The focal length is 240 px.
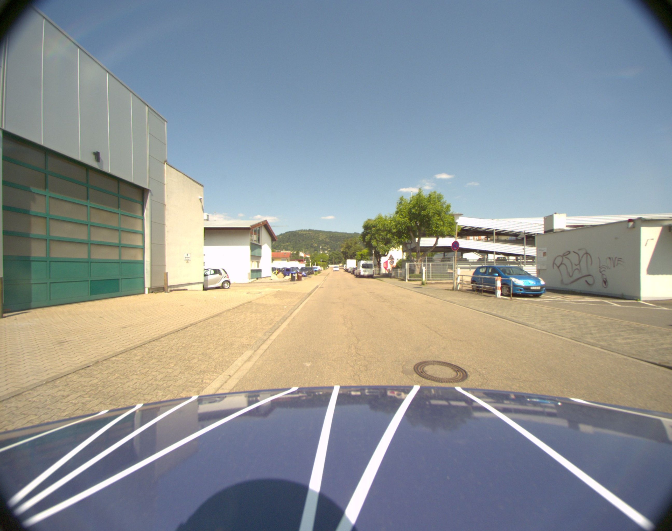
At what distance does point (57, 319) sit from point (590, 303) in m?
18.4

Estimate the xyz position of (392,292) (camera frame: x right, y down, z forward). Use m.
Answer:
(3.65, 1.59, 15.73)

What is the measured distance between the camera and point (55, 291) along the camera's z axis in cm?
733

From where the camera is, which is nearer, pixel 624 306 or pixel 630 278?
pixel 624 306

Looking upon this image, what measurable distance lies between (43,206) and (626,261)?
21035mm

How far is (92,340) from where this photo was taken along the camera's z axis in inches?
193

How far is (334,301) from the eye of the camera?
11315 millimetres

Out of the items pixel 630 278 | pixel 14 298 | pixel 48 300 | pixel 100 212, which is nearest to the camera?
pixel 14 298

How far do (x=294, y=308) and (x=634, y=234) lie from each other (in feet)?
46.1

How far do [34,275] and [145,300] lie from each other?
10.6 feet

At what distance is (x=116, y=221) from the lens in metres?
9.36

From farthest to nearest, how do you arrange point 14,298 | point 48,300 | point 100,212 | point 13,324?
point 100,212, point 48,300, point 14,298, point 13,324

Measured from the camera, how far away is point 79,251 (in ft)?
26.4

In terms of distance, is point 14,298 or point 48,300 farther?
point 48,300

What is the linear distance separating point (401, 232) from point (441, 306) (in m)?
18.4

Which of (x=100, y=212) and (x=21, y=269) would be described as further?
(x=100, y=212)

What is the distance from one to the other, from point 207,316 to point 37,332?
134 inches

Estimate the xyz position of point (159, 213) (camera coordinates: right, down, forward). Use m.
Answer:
(-8.55, -2.62, 11.32)

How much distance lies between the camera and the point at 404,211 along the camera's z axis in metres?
26.3

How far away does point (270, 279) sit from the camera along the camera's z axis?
85.1 feet

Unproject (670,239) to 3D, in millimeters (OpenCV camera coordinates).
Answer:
(12919, -1114, 9153)

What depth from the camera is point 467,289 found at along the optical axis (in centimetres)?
1518

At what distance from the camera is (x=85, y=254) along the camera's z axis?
26.9 ft
